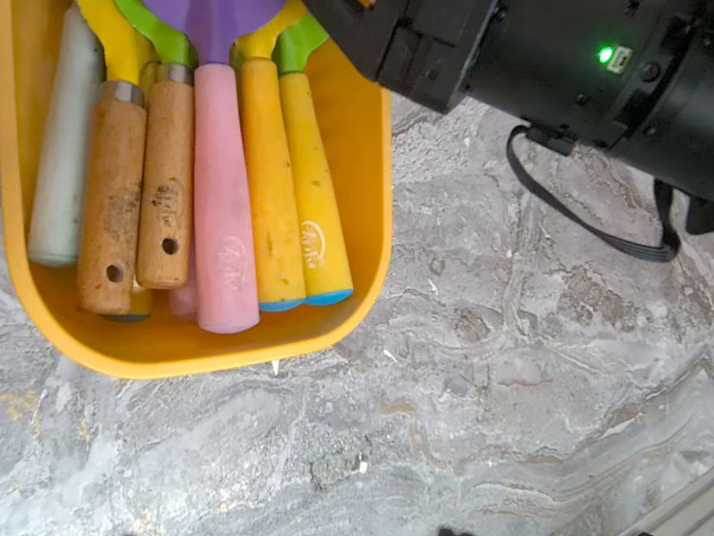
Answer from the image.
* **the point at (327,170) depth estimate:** 25.3 cm
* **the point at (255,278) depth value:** 21.9 cm
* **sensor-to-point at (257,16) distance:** 22.2 cm
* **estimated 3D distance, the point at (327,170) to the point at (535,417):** 28.1 cm
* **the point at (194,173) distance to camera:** 21.9 cm
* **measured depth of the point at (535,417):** 44.0 cm
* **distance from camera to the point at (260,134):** 23.1 cm
